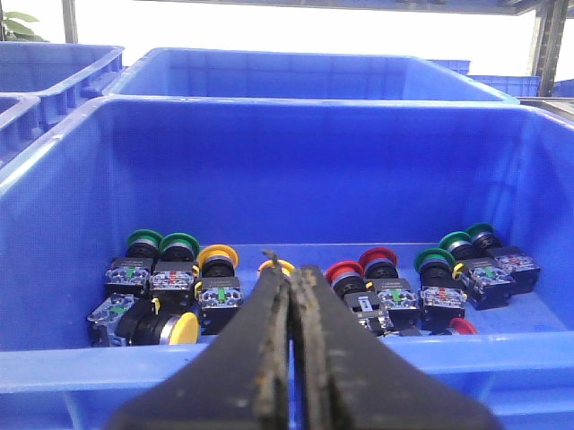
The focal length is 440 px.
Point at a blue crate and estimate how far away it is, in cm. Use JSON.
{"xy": [168, 72], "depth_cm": 69.6}
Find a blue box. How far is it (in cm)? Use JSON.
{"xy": [316, 181], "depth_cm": 44.8}
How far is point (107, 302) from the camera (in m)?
0.347
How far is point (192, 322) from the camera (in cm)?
33.2
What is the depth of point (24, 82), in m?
0.685
